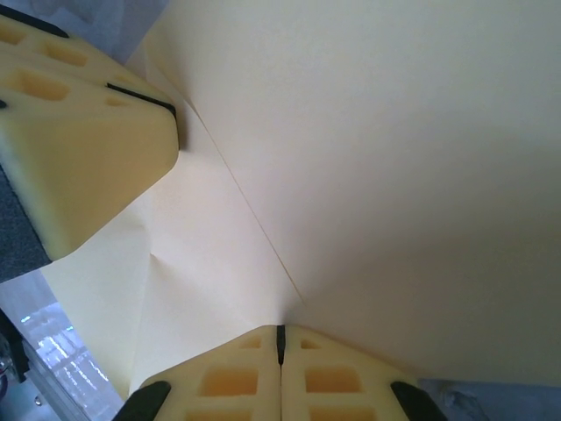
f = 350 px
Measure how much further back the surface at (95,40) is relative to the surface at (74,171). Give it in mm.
36 millimetres.
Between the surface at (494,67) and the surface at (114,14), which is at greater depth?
The surface at (114,14).
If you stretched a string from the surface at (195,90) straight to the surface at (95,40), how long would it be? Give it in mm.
45 millimetres.
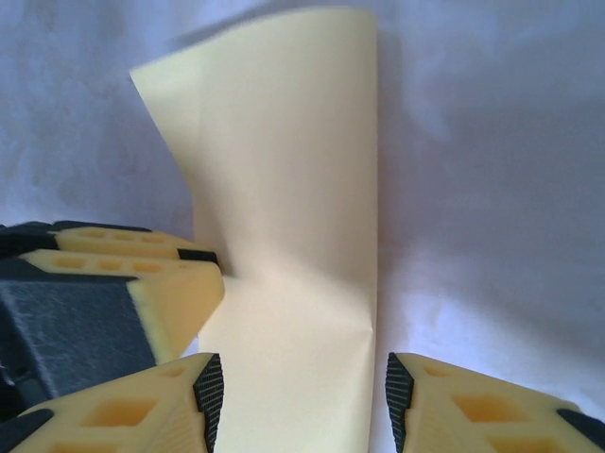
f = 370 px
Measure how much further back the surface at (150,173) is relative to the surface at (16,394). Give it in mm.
63 millimetres.
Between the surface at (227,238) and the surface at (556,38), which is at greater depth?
The surface at (227,238).
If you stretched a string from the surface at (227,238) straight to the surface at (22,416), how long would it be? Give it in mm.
101 millimetres.
